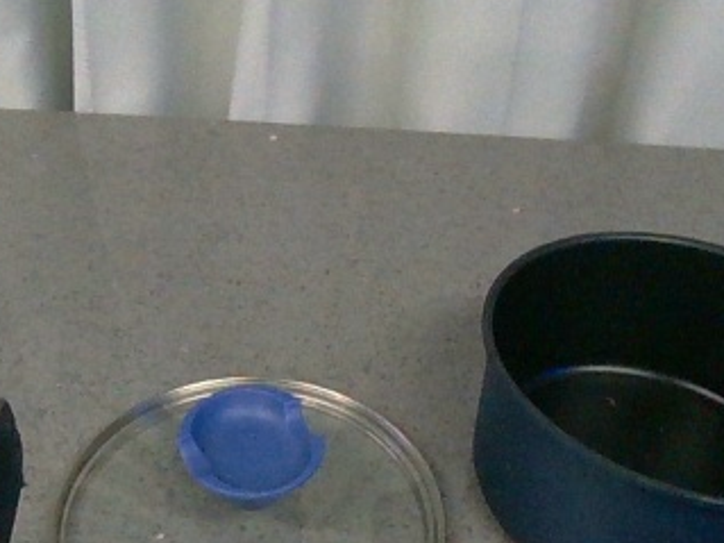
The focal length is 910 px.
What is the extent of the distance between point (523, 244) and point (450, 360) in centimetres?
13.6

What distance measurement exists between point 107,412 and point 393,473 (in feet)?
0.47

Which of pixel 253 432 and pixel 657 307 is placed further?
pixel 657 307

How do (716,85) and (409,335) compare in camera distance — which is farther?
(716,85)

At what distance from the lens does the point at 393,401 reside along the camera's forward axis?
18.38 inches

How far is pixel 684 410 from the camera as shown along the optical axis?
1.535 feet

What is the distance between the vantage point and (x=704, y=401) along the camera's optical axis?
47.4 cm

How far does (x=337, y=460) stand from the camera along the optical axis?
42.8cm

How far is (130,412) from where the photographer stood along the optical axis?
1.423ft

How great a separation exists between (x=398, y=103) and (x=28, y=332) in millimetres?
373

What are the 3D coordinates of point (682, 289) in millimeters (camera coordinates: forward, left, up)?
(457, -156, -9)

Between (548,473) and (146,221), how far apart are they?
13.62 inches

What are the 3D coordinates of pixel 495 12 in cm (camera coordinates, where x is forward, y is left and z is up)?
(68.0, -9.9, 19.3)

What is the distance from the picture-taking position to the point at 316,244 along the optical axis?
0.59 metres

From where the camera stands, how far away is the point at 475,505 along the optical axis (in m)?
0.41

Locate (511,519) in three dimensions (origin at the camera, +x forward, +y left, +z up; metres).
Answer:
(0.390, -0.062, -0.104)

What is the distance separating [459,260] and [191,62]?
295 millimetres

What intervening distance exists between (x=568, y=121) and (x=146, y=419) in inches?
17.57

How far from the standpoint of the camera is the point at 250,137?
71.7 cm

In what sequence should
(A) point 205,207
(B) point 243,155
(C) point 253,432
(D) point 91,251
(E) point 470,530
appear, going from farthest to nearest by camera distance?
(B) point 243,155 → (A) point 205,207 → (D) point 91,251 → (E) point 470,530 → (C) point 253,432

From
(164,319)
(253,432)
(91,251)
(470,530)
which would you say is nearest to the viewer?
(253,432)

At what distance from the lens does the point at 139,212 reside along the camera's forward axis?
611 mm

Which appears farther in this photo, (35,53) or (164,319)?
(35,53)
